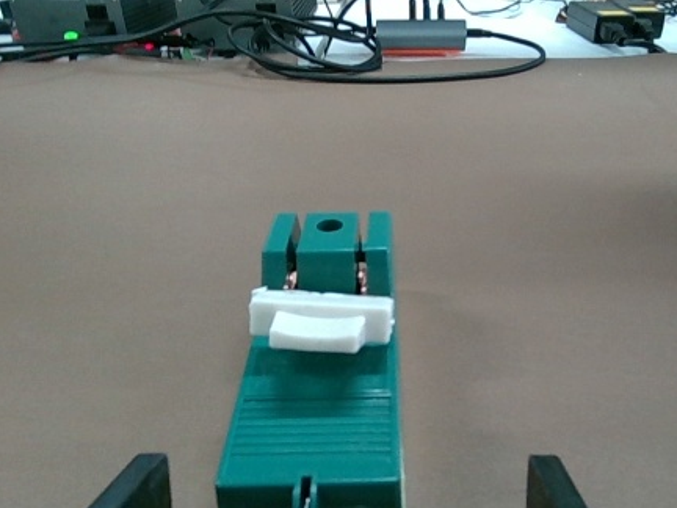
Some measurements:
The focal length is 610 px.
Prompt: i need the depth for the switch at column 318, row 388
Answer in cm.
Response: Its depth is about 16.2 cm.

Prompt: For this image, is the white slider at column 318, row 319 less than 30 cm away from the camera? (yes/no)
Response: yes

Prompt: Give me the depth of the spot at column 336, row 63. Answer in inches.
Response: I'd estimate 21.3 in.

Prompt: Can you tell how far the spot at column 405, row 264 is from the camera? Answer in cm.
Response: It's 27.1 cm away.

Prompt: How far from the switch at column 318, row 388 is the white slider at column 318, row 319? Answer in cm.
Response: I get 1.9 cm.

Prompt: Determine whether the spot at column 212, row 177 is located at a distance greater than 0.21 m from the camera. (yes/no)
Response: yes

